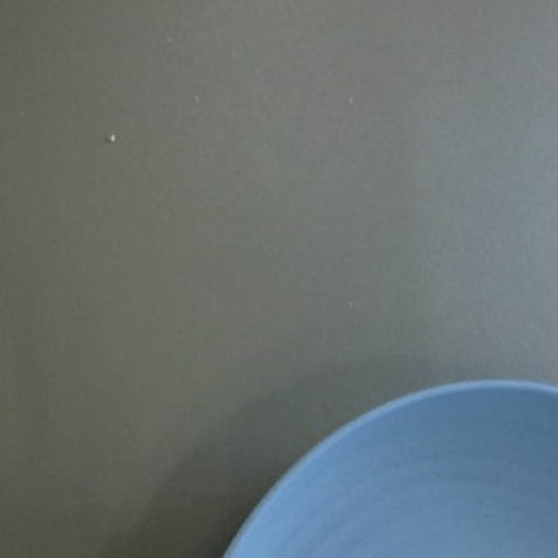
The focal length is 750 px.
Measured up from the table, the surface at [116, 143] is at 0 cm.
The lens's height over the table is 23 cm.
